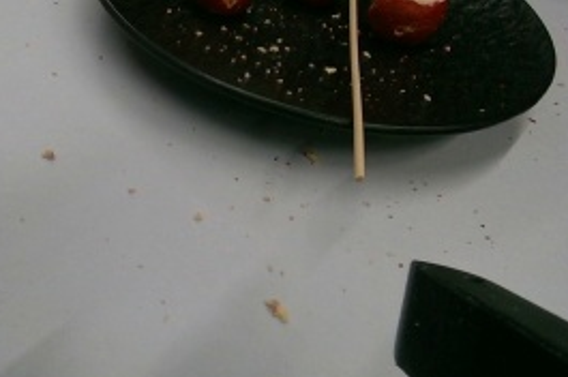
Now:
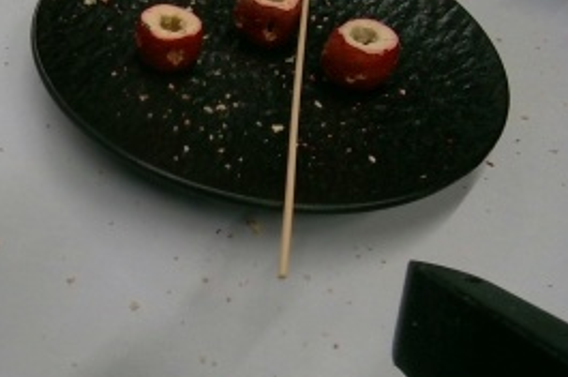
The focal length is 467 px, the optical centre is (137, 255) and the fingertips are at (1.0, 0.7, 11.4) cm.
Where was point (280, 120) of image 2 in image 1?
[332, 64]
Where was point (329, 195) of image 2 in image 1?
[391, 120]
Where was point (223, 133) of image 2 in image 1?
[279, 69]
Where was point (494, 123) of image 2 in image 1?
[543, 72]
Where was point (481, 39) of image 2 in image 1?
[521, 5]
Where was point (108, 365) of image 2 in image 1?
[174, 268]
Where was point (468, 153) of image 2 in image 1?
[522, 95]
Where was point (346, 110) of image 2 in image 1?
[393, 61]
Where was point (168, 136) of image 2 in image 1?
[227, 65]
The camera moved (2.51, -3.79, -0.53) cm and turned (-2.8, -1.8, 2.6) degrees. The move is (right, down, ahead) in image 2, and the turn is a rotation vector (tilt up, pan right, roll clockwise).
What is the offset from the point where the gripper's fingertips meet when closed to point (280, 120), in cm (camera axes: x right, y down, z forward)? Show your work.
In image 1: (332, 64)
Lens distortion: small
Without the rotation = (332, 64) rotated by (2.8, 1.8, -2.6) degrees = (344, 25)
Parallax in y = 25 - 120 = -95 px
Pixels from centre = 25 - 255 = -230 px
Depth = (focal length * move down - pixels from centre * move ahead) / parallax = (467 * (-3.79) - (-230) * (-0.53)) / (-95) = (-1769.93 - 121.9) / (-95) = -1891.83 / (-95) = 19.9 cm
Right of the camera = (x - centre x) * depth / focal length = (280 - 137) * 19.9 / 467 = 6.1 cm
Down from the camera = (y - centre y) * depth / focal length = (120 - 255) * 19.9 / 467 = -5.8 cm
Offset = (right, down, depth) - fingertips = (6.1, -5.8, 19.9) - (1.0, 0.7, 11.4) = (5.1, -6.5, 8.5) cm
Would closing now pinch that exact spot? no
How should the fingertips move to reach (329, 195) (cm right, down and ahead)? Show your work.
In image 1: (391, 120)
Lens distortion: small
Without the rotation = (391, 120) rotated by (2.8, 1.8, -2.6) degrees = (408, 80)
Parallax in y = 80 - 195 = -115 px
Pixels from centre = 80 - 255 = -175 px
Depth = (focal length * move down - pixels from centre * move ahead) / parallax = (467 * (-3.79) - (-175) * (-0.53)) / (-115) = (-1769.93 - 92.75) / (-115) = -1862.68 / (-115) = 16.2 cm
Right of the camera = (x - centre x) * depth / focal length = (329 - 137) * 16.2 / 467 = 6.7 cm
Down from the camera = (y - centre y) * depth / focal length = (195 - 255) * 16.2 / 467 = -2.1 cm
Offset = (right, down, depth) - fingertips = (6.7, -2.1, 16.2) - (1.0, 0.7, 11.4) = (5.7, -2.8, 4.8) cm
Would closing now pinch that exact spot? no
